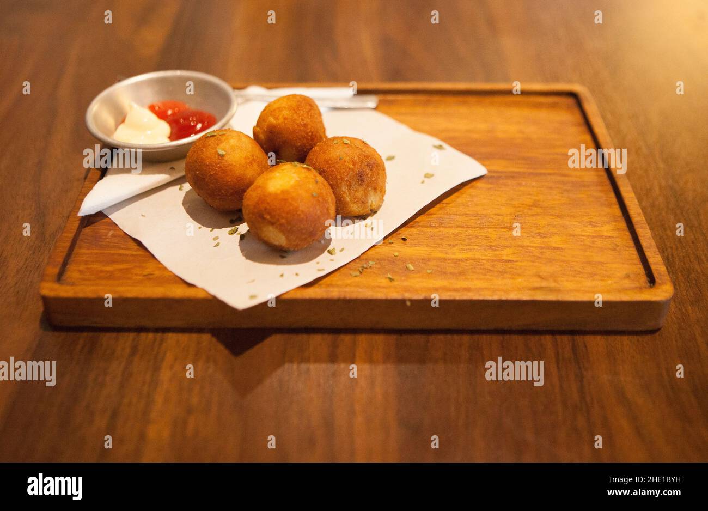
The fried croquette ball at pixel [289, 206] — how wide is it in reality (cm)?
4 centimeters
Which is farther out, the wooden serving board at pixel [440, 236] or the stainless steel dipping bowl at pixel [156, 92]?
The stainless steel dipping bowl
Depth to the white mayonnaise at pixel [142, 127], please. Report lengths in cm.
45 centimeters
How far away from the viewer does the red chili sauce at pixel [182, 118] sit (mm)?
463 millimeters
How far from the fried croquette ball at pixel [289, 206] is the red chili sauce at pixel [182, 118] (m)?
0.12 meters
